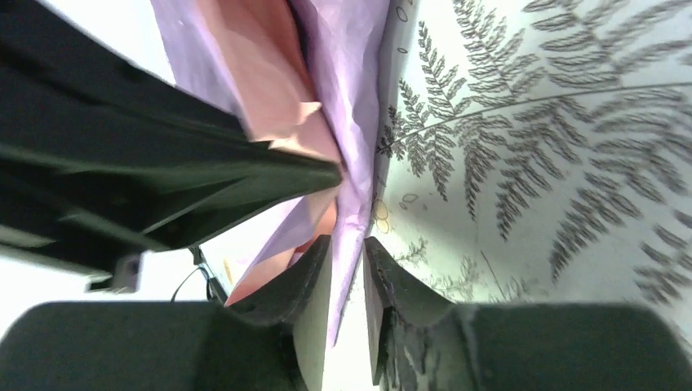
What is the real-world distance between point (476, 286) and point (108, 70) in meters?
0.140

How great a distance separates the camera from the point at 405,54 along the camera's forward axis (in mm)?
128

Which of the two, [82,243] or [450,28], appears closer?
[450,28]

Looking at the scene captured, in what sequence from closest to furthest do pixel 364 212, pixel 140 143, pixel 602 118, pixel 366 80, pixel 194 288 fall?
pixel 602 118
pixel 140 143
pixel 366 80
pixel 364 212
pixel 194 288

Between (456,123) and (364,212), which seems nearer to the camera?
(456,123)

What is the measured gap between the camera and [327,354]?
0.852 feet

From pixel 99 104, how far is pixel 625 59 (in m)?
0.136

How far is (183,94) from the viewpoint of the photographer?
4.78 inches

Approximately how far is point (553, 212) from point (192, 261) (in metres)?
0.807

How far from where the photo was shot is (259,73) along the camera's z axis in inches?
4.39

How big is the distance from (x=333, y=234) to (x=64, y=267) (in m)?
0.109

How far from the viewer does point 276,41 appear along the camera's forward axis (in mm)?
123

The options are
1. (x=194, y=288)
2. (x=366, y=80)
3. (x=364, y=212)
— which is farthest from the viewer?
(x=194, y=288)

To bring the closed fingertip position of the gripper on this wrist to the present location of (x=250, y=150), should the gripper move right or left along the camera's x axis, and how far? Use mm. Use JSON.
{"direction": "left", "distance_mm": 35}

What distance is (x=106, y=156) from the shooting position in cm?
9.8

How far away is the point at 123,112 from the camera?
0.350 feet

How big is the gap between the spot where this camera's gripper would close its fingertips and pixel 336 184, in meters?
0.026

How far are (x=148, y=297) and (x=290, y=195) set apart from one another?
2.442 ft

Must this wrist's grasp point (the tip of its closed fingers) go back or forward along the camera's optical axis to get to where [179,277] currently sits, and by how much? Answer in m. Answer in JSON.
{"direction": "forward", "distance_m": 0.626}

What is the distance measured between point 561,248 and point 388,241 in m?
0.079

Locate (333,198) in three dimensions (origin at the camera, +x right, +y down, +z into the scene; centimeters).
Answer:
(-0.7, -0.1, 16.3)

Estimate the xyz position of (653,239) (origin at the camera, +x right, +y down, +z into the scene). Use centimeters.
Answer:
(7.0, 0.9, 8.0)

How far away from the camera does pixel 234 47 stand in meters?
0.104

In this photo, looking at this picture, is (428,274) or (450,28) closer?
(450,28)

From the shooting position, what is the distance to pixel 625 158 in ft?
0.265

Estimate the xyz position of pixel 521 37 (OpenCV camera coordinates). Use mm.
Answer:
(46, -43, 93)

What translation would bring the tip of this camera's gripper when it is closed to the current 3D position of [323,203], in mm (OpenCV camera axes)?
(-11, -17, 9)
